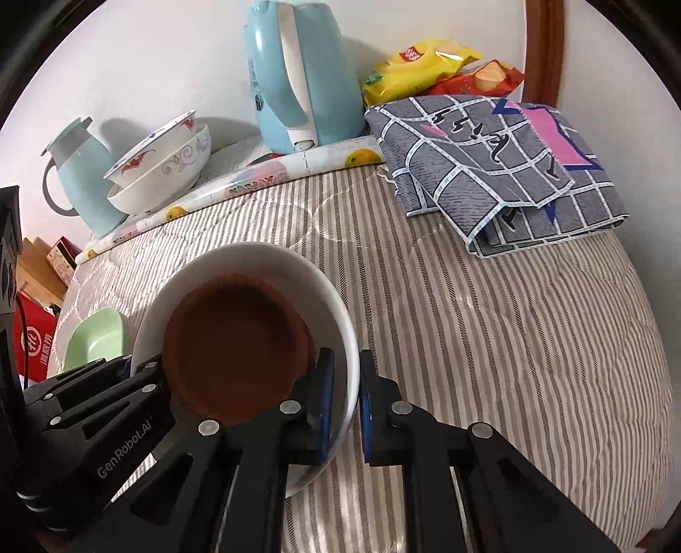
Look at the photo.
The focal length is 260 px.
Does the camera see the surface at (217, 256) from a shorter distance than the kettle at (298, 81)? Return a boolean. True
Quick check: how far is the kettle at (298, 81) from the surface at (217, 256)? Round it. About 22cm
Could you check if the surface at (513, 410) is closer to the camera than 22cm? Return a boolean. True
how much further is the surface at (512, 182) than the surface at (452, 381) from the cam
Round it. About 3cm
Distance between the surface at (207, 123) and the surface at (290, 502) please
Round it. About 53cm
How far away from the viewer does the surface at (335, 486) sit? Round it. About 13cm
